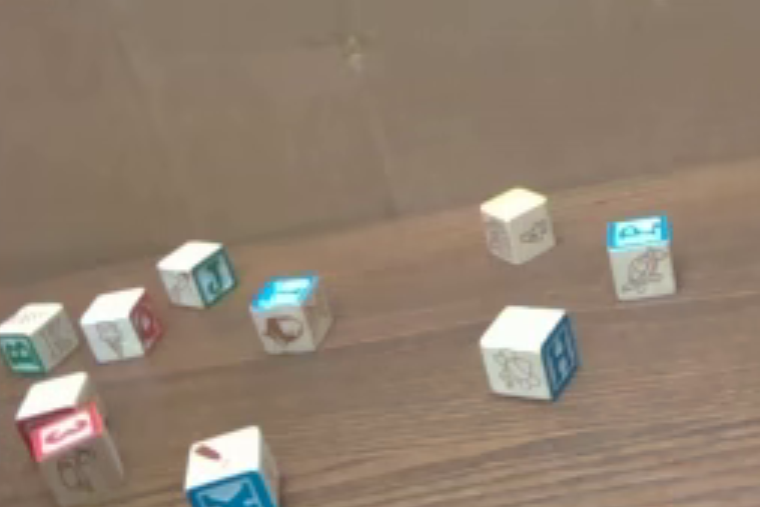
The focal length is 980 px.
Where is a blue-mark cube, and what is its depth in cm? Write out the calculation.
Location: (229, 460)
Edge pixels: (188, 500), (276, 471)
Apparent size = √((276 − 188)² + (500 − 471)²) = 93 px
Real size ≈ 3.7 cm
Depth = focal length × real size ÷ apparent size = 980 × 3.7 ÷ 93 = 39.0 cm
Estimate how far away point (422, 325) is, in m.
0.52
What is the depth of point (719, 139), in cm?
60.8
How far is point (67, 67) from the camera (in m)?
0.65
